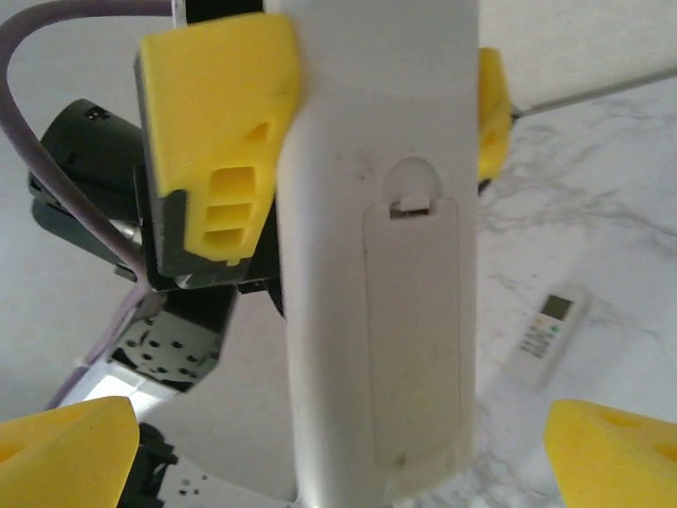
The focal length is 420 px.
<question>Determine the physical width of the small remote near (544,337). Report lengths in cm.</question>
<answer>5.0 cm</answer>
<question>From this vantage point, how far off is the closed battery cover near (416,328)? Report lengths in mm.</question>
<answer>94 mm</answer>
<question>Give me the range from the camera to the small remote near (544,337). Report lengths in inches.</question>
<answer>20.0 in</answer>
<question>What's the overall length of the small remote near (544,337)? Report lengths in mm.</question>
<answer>142 mm</answer>
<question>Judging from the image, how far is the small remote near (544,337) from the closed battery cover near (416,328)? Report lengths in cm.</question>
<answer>48.2 cm</answer>
